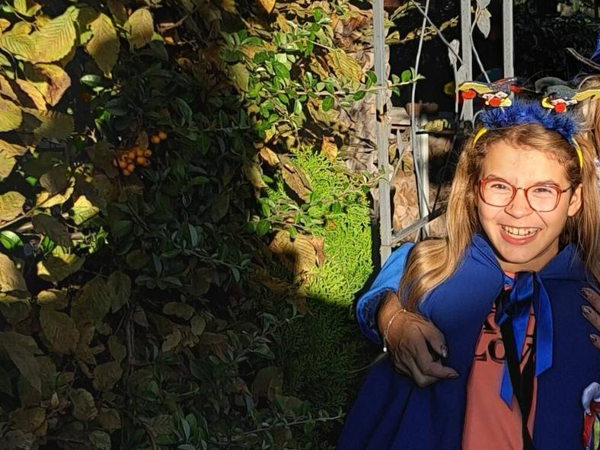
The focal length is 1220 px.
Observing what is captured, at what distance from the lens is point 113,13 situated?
2.00m

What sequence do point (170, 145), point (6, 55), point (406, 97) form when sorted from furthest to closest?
point (406, 97) > point (170, 145) > point (6, 55)

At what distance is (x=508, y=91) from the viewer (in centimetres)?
248

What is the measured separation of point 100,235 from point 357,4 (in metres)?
1.44

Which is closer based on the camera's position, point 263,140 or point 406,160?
point 263,140

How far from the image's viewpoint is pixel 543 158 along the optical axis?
232 cm

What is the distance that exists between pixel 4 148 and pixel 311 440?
40.1 inches

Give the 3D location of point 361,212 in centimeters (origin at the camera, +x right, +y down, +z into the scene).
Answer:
(15, -3, 295)

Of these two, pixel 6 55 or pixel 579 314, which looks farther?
pixel 579 314

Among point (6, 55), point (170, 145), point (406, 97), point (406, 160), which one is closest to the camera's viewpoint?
point (6, 55)

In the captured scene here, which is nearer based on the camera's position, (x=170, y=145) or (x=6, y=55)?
(x=6, y=55)

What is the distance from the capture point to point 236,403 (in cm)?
241

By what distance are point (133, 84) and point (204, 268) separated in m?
0.38

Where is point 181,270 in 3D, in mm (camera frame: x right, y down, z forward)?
(-212, 82, 2291)

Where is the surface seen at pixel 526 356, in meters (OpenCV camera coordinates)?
(0.45, 0.26, 2.39)

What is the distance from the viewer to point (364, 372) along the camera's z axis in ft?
9.52

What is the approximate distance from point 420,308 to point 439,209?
2.52ft

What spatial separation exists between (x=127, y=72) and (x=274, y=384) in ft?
2.26

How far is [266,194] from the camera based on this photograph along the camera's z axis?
8.54ft

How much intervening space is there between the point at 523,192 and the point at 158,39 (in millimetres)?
752

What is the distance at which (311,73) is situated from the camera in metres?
2.77

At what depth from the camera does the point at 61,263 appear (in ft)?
6.56

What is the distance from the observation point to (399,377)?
8.14 ft
